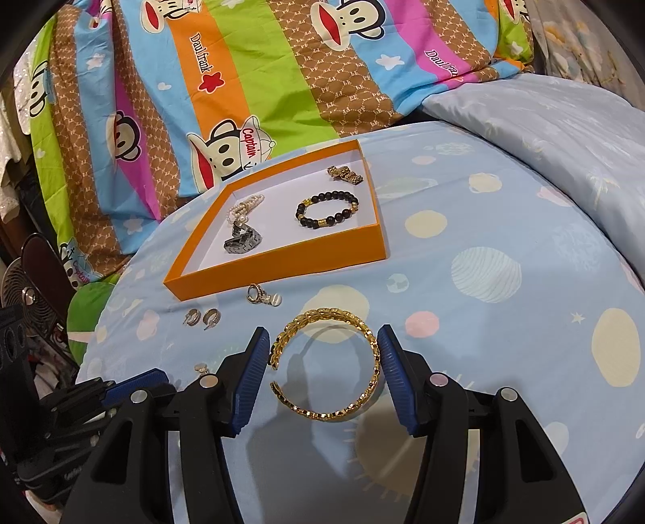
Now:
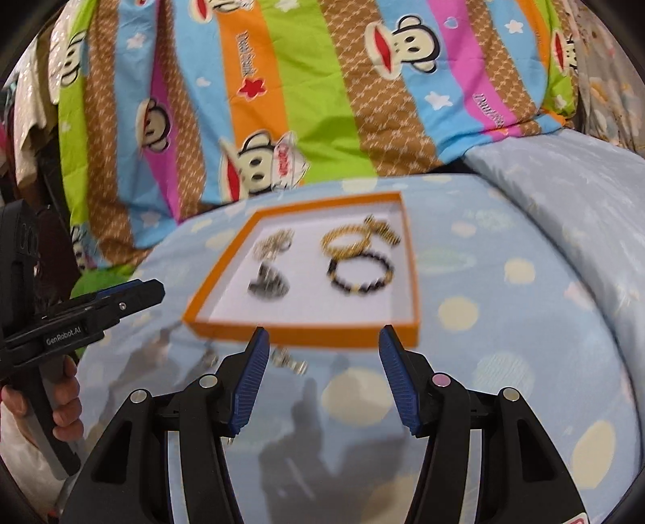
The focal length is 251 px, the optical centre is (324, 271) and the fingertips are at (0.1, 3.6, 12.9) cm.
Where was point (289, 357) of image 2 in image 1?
[263, 293]
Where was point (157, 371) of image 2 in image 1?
[149, 345]
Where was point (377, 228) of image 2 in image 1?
[339, 173]
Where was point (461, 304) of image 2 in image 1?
[427, 216]
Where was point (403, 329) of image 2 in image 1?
[369, 230]
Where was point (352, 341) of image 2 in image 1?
[324, 260]
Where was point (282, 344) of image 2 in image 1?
[256, 282]
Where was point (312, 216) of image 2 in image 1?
[278, 178]
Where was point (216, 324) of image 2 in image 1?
[194, 276]
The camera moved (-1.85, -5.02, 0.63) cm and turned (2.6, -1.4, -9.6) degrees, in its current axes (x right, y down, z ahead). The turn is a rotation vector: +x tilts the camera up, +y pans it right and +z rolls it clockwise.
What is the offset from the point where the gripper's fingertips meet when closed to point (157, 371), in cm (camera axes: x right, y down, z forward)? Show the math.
Same point in image 1: (149, 345)
Lens distortion: too large to triangulate
Depth by eye ≈ 20.5 cm
Right of the camera ≈ -17.5 cm
Down from the camera ≈ 10.6 cm
From the fingertips = (right, down, depth) - fingertips = (-17.5, 10.6, 20.5) - (0.1, 3.6, 12.9) = (-17.6, 7.0, 7.6) cm
Is that point where the fingertips would close? no
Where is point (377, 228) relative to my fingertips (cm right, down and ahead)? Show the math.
Same point in image 1: (339, 173)
Lens distortion: too large to triangulate
Depth by eye ≈ 28.7 cm
Right of the camera ≈ 6.2 cm
Down from the camera ≈ -5.0 cm
From the fingertips = (right, down, depth) - fingertips = (6.2, -5.0, 28.7) - (0.1, 3.6, 12.9) = (6.1, -8.6, 15.8) cm
Is that point where the fingertips would close? no
